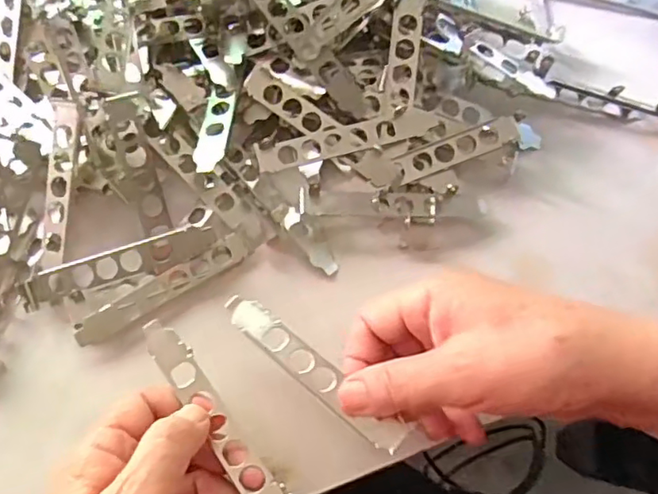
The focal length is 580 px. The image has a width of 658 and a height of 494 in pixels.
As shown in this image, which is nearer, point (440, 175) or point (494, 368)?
point (494, 368)

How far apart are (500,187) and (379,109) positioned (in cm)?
9.6

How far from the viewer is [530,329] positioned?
0.26 metres

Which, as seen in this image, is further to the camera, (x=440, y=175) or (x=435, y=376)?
(x=440, y=175)

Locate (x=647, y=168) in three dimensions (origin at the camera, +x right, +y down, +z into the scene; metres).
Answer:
(0.214, -0.052, 0.411)

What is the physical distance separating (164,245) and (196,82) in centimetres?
11.0

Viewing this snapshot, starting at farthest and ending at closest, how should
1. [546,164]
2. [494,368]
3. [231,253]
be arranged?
[546,164] > [231,253] > [494,368]

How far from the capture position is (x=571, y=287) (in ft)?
1.25

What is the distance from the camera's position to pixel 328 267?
369mm

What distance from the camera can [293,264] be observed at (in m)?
0.37

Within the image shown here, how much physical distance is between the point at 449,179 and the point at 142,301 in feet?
0.69

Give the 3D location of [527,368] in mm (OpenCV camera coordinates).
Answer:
(84, 51, 249)

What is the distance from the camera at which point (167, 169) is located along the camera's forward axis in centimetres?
36.9

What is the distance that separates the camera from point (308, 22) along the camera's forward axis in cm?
38.2

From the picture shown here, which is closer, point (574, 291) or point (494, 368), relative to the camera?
point (494, 368)

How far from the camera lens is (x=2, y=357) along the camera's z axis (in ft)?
1.10

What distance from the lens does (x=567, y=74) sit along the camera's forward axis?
17.64 inches

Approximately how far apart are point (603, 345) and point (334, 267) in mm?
167

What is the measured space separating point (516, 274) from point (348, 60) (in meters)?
0.18

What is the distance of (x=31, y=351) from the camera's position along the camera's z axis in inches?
13.36

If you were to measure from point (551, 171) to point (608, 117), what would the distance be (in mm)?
61

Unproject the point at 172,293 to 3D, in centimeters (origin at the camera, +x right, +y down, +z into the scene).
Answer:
(-9.7, 2.9, 34.9)

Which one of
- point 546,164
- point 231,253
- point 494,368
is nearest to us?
point 494,368
